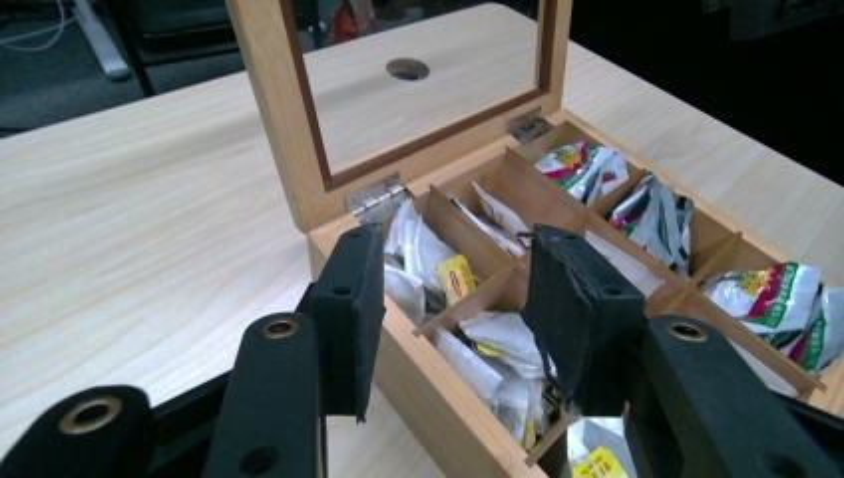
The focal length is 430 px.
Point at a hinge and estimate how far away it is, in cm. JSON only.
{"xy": [373, 204], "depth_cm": 24.7}
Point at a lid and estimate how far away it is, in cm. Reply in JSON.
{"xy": [379, 104], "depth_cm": 24.5}
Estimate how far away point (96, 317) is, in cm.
26.2
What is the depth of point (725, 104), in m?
0.704
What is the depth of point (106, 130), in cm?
36.8
